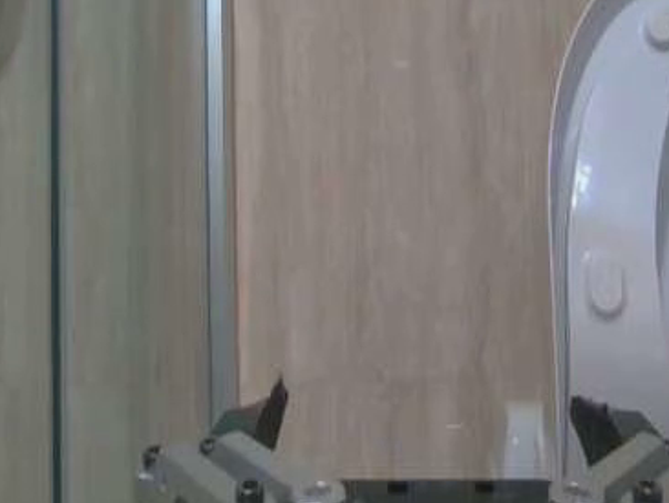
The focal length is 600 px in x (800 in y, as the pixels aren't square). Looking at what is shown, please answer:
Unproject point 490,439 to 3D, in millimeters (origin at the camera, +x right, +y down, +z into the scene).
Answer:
(215, 196, 814)

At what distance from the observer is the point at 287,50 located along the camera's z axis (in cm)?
87.5

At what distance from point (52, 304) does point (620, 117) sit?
488 mm

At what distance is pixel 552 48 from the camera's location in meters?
0.832

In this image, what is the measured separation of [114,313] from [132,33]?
21.9 cm

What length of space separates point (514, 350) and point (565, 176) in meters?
0.336

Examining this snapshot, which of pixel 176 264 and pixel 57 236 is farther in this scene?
pixel 176 264

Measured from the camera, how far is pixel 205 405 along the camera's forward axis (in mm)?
789

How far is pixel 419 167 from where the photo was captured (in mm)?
849

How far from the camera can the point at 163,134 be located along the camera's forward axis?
719 mm

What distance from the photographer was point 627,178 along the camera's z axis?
1.651ft

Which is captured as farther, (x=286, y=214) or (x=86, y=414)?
(x=286, y=214)

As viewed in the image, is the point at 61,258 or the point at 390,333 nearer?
the point at 61,258

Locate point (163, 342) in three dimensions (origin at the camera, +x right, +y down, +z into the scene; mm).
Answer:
(-195, 78, 714)

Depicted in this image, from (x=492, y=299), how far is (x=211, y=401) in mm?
391

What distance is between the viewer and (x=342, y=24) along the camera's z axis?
0.870 m

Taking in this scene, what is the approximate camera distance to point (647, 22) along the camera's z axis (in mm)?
534

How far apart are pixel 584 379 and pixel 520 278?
36.2 cm

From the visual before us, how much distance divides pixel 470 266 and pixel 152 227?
419 millimetres

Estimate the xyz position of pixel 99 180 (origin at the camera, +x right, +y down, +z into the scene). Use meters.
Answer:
(-0.208, -0.048, 0.559)

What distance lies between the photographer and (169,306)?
730 millimetres
